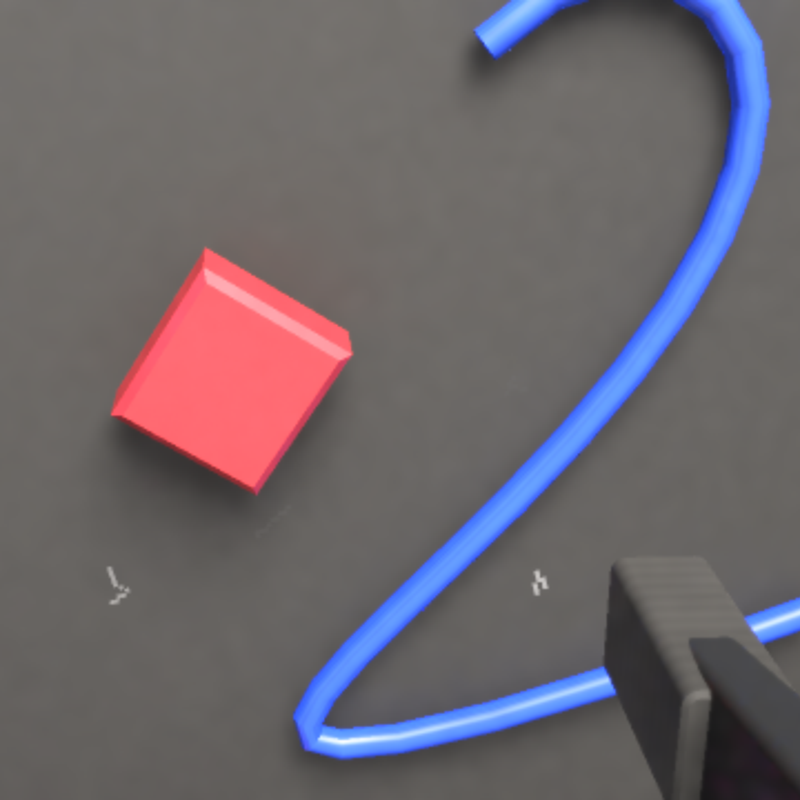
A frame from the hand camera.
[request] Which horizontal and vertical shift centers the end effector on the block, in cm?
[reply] right: 0.4 centimetres, then up: 0.6 centimetres
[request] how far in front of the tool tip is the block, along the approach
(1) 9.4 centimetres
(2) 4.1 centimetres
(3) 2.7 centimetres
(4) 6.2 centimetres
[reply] 4
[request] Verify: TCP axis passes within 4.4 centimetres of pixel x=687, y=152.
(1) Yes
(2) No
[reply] 2
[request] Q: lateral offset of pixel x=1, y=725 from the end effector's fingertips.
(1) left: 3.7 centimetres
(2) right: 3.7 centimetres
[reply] 1
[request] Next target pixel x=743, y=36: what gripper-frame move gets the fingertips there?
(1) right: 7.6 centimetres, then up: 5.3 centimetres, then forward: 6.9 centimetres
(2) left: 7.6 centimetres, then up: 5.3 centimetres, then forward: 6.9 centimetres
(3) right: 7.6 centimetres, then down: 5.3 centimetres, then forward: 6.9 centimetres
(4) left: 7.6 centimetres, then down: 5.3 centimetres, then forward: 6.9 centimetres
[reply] 1
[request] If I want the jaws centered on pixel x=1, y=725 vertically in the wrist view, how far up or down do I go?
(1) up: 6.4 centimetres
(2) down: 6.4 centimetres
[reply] 2
